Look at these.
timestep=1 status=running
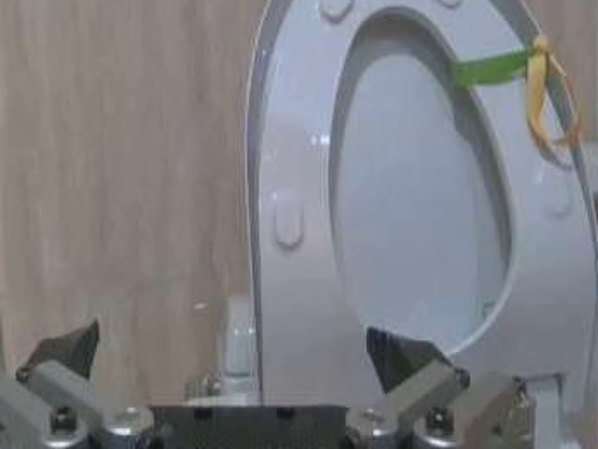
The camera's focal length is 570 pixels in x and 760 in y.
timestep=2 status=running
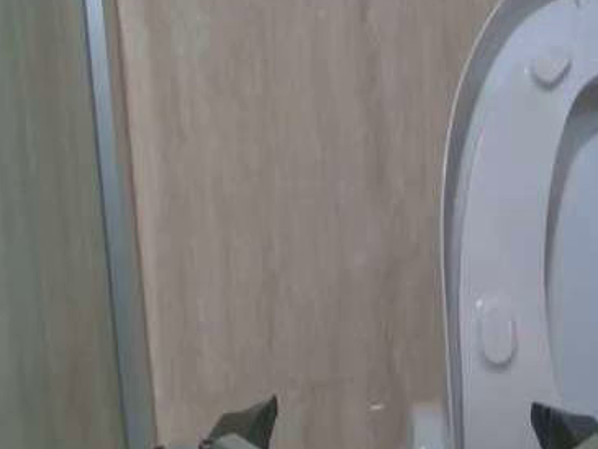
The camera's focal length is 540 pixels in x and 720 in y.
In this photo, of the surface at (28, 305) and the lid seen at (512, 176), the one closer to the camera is the lid seen at (512, 176).
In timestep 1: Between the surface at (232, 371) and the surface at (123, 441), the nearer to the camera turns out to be the surface at (123, 441).
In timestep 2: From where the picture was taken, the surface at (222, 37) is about 32.5 inches away.
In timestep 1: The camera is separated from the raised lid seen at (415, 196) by 27.6 inches.
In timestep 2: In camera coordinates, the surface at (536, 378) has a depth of 16.8 inches.
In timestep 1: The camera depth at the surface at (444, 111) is 27.7 inches.
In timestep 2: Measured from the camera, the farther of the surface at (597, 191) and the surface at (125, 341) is the surface at (125, 341).
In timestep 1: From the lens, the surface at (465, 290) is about 28.3 inches away.
